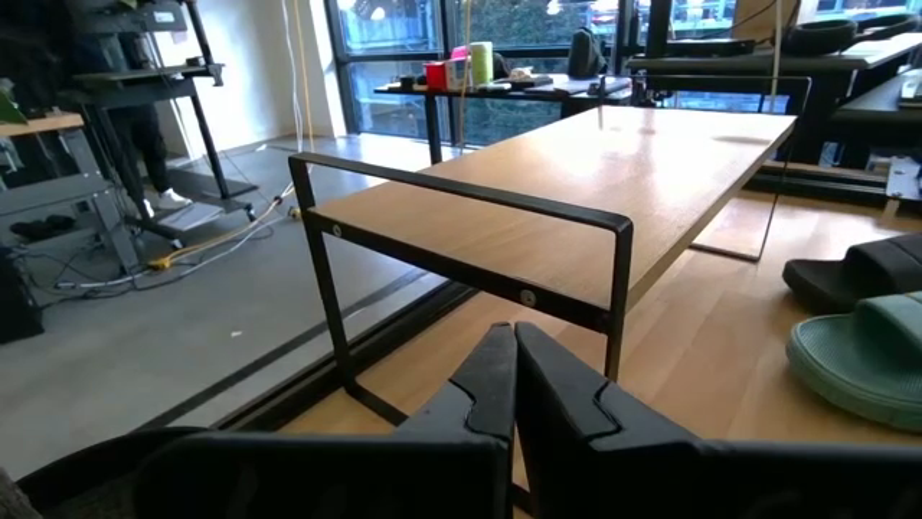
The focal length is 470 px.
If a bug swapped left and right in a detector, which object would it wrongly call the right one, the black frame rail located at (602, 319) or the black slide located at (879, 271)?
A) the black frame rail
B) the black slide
A) the black frame rail
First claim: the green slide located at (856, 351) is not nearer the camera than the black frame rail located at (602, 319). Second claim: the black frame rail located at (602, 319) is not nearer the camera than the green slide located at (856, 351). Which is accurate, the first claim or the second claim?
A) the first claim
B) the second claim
A) the first claim
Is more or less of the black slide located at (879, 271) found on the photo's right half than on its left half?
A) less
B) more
B) more
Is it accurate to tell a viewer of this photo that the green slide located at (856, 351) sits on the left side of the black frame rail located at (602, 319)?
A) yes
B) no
B) no
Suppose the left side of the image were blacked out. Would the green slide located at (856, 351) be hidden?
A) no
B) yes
A) no
